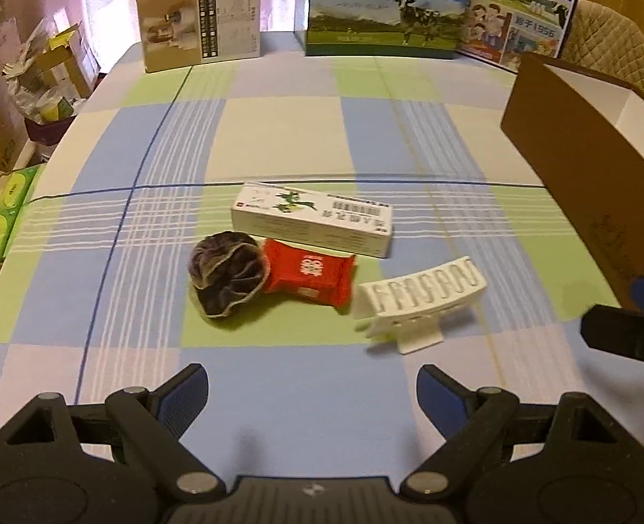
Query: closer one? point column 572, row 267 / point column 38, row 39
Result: point column 572, row 267
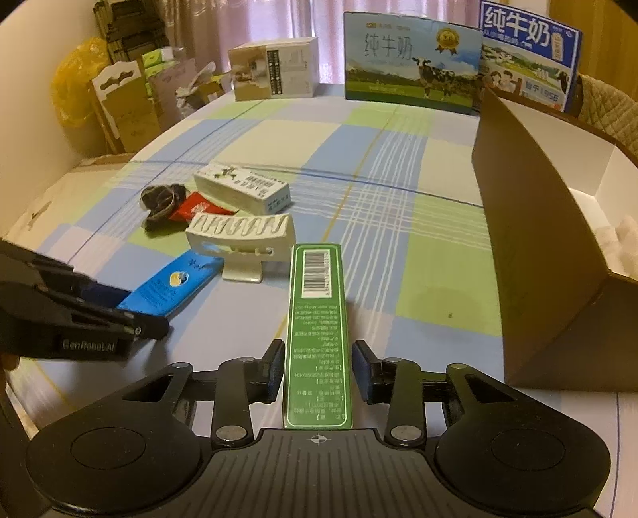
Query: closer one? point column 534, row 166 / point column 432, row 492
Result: point column 432, row 492
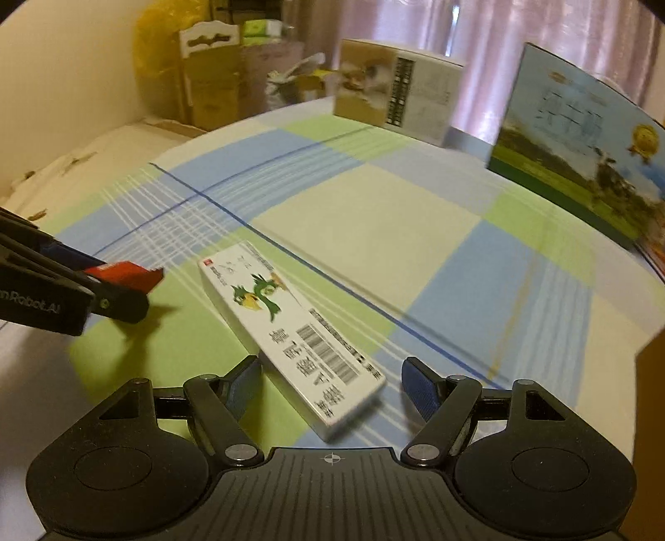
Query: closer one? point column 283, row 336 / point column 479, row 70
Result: point column 283, row 336
